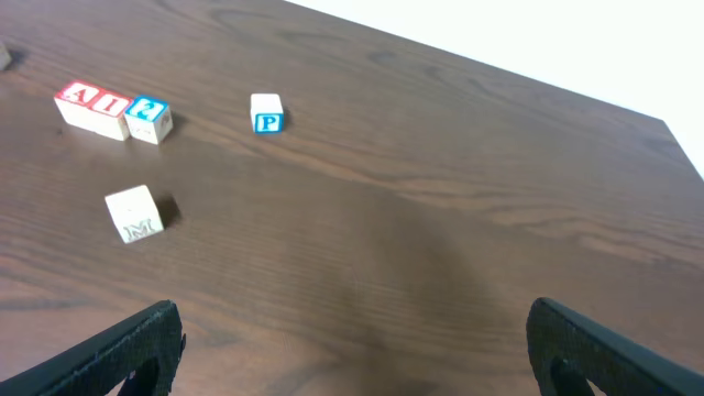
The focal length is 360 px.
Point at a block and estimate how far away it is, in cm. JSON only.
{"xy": [133, 209], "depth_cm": 28.0}
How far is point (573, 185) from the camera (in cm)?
47.6
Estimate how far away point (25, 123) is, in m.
0.334
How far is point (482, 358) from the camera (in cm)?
30.3
